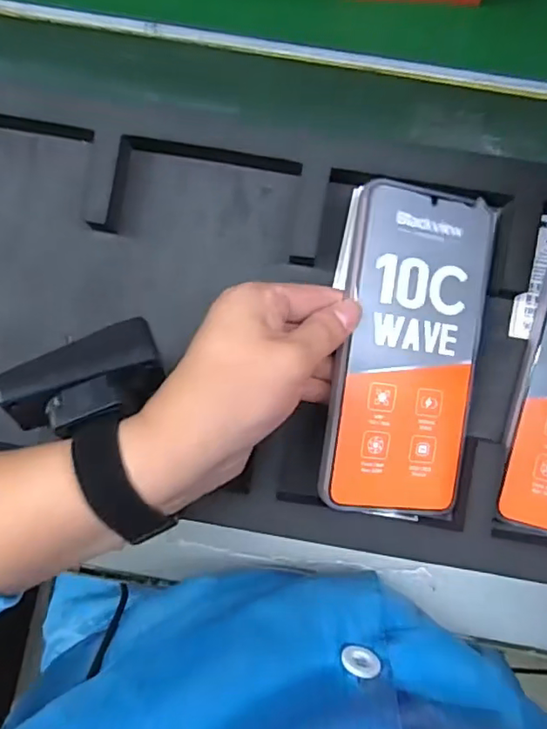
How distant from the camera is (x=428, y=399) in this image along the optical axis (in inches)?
12.03

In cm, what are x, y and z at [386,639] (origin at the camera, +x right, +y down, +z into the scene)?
(6.3, 15.4, 31.3)

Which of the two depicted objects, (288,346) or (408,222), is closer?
(288,346)

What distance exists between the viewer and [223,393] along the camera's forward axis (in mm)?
237

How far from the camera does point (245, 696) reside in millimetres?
235

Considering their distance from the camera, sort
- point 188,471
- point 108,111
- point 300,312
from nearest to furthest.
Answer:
point 188,471 → point 300,312 → point 108,111

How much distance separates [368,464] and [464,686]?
16.3 cm

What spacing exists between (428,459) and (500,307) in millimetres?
100

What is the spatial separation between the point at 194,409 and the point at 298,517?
0.10 m

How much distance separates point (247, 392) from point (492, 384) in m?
0.16

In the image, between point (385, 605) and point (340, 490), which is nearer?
point (340, 490)

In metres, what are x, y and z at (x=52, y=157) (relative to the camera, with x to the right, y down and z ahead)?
(-0.130, -0.121, 0.330)

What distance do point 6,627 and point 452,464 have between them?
81.6cm

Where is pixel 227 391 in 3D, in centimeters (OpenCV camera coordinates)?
(-1.9, 1.2, 23.7)

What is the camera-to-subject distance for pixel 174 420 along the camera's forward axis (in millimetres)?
235

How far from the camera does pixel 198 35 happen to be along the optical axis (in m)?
0.42

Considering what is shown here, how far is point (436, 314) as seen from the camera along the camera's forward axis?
0.30m

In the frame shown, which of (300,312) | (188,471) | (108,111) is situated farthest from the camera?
(108,111)

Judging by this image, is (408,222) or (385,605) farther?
(385,605)

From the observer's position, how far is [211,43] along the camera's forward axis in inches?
16.69

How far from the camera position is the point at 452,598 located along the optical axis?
39.6cm

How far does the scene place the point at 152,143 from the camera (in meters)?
0.31

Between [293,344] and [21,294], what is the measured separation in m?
0.18
